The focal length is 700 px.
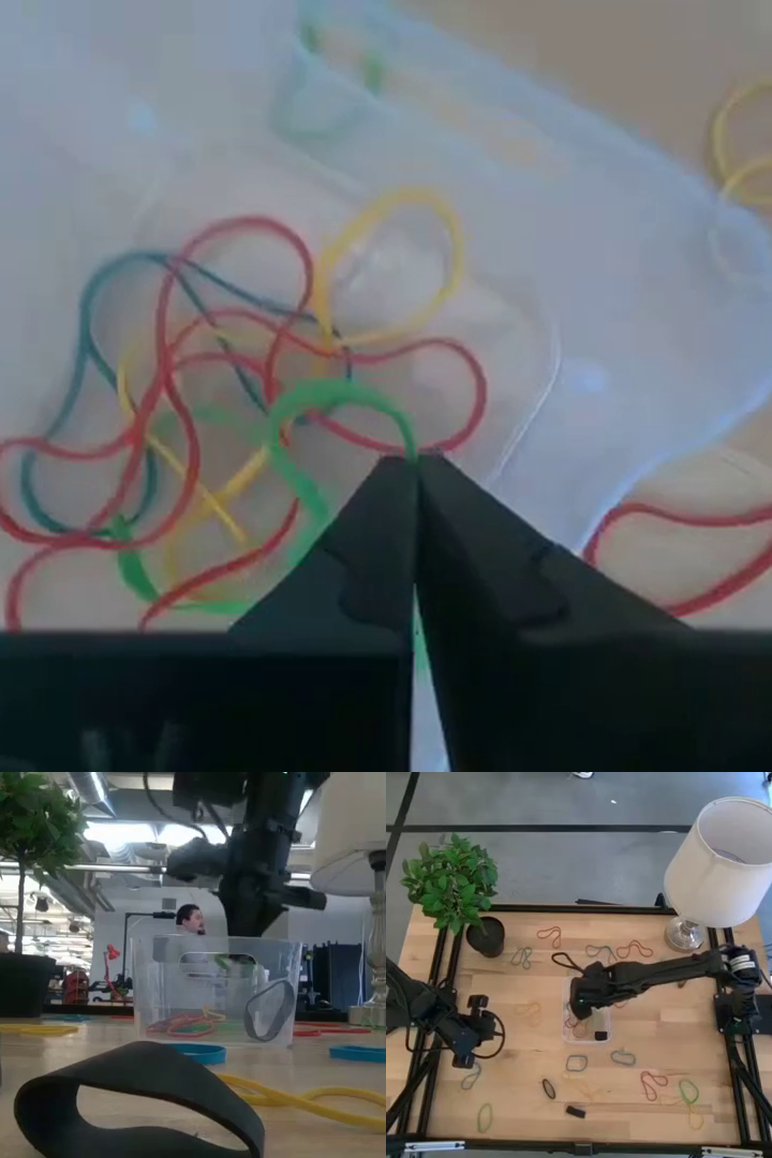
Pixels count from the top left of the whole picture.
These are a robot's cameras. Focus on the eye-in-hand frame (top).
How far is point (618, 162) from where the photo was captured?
0.19 m

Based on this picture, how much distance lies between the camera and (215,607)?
0.614ft

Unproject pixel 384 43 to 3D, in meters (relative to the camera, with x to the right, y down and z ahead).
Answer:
(-0.001, -0.091, 0.185)

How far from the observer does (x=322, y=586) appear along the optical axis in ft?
0.21

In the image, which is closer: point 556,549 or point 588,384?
point 556,549

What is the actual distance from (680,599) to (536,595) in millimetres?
147

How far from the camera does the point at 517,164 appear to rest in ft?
0.61

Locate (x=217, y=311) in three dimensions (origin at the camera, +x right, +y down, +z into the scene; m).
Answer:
(-0.045, -0.020, 0.184)

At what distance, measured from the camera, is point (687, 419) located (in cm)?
19.0

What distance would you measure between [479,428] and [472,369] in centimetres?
1.5

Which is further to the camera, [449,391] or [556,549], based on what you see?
[449,391]

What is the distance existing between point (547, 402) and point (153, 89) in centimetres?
13.5

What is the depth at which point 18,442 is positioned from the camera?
0.18 metres

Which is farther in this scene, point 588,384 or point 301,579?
point 588,384

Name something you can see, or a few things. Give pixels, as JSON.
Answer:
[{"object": "green rubber band", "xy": [314, 405]}]

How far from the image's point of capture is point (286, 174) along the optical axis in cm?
18.4

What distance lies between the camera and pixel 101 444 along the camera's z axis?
7.25 inches

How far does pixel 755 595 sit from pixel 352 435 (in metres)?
0.12
